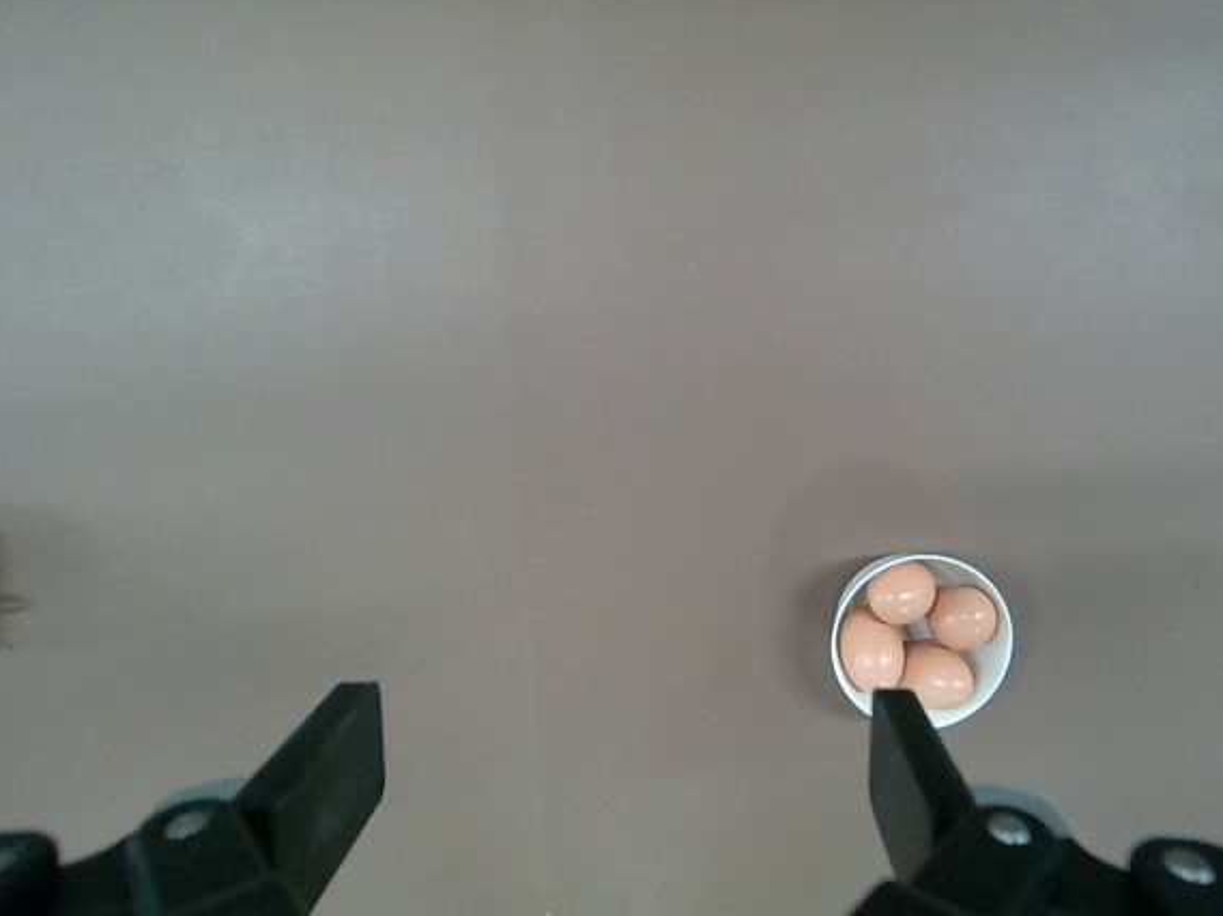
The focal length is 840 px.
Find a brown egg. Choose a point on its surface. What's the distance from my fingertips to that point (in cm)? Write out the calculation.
Where the fingertips would meet: at (633, 706), depth ~ 16.4 cm
Brown egg: at (938, 678), depth ~ 52.0 cm
Forward = object depth - fingertip depth = 52.0 - 16.4 = 35.6 cm
Right of the fingertips ~ 16.7 cm
Down from the fingertips ~ 11.3 cm
Straight-line distance = sqrt(forward**2 + right**2 + down**2) = sqrt(35.6**2 + 16.7**2 + 11.3**2) = 40.9 cm
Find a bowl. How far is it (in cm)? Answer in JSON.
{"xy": [991, 659], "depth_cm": 54.9}
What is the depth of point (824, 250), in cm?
55.5
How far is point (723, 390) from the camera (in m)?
0.565
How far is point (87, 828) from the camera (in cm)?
59.4
